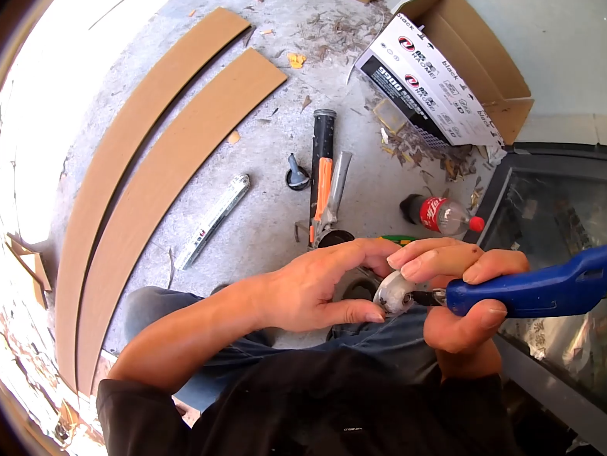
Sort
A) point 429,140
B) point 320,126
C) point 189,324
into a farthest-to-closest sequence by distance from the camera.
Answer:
1. point 429,140
2. point 320,126
3. point 189,324

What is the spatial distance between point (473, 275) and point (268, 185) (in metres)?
0.559

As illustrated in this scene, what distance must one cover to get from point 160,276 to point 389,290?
2.194ft

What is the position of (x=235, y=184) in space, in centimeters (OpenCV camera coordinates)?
(-17.1, -10.6, 57.2)

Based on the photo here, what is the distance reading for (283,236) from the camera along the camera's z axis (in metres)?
0.648

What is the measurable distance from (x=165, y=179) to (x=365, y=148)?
0.557m

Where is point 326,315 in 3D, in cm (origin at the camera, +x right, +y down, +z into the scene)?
(2.0, 8.0, 20.7)

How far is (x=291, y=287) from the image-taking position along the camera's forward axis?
21.7 centimetres

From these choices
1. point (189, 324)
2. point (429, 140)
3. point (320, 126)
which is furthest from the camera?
point (429, 140)

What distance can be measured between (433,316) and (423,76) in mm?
506

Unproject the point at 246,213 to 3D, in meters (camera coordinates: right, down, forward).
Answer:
(-0.152, -0.038, 0.626)

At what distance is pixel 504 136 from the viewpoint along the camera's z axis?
0.377m

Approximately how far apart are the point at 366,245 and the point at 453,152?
26.85 inches

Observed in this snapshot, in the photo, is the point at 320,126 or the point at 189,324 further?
the point at 320,126

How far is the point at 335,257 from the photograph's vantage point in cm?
21.4

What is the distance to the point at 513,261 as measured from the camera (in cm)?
10.2

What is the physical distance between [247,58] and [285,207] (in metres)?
0.431

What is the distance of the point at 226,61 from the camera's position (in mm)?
530

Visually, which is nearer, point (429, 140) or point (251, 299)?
point (251, 299)

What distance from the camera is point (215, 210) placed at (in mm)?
577

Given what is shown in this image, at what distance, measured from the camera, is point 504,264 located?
105 millimetres

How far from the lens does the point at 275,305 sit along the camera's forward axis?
0.221 m
